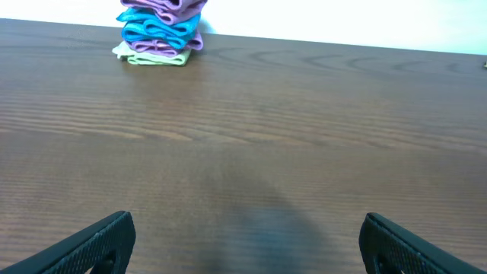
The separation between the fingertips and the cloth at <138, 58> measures 42.8cm.
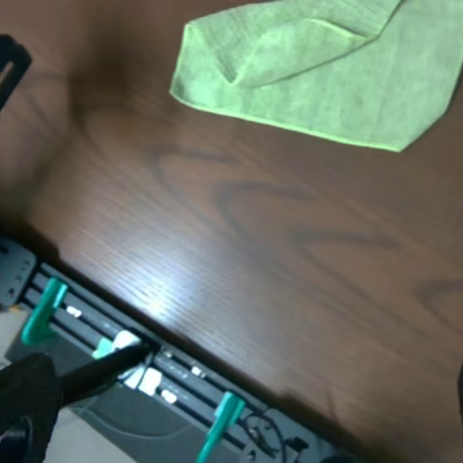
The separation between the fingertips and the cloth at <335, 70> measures 42.3cm.
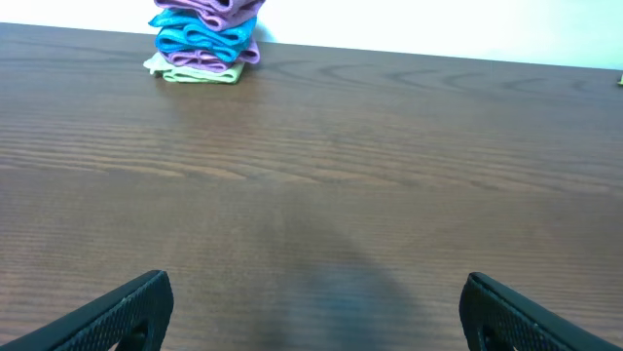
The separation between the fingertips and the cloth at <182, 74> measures 42.5cm.
